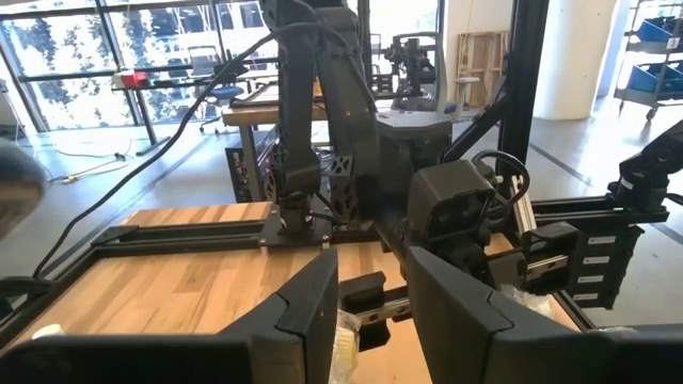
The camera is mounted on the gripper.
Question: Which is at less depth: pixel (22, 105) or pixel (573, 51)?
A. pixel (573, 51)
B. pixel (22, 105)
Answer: A

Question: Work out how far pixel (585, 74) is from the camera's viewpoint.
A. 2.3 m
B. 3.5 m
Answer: B

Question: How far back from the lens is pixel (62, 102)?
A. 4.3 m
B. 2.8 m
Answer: A

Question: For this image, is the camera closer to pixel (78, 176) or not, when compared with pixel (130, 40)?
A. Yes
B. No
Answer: A

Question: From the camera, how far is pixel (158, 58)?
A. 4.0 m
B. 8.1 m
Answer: A

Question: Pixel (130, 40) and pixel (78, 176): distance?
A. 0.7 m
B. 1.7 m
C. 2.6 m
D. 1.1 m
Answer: B

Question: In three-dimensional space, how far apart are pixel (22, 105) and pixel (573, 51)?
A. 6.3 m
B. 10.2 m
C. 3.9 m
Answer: A

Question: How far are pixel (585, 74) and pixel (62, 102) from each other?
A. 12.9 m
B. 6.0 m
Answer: B

